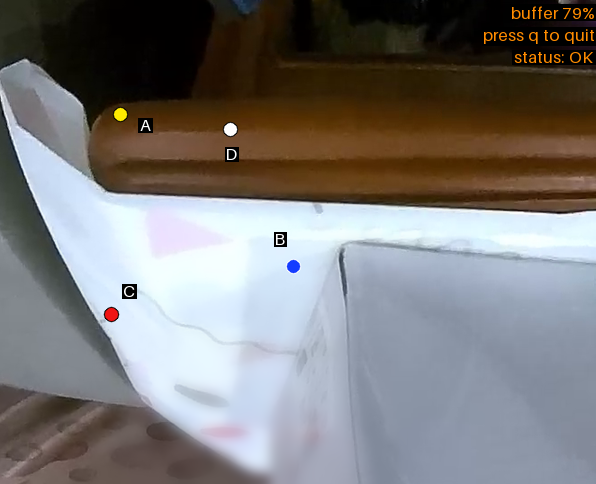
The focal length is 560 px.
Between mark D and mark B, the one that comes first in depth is mark D.
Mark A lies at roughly 15 cm from the camera.
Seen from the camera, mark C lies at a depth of 25 cm.
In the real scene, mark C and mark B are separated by 12 cm, point to point.
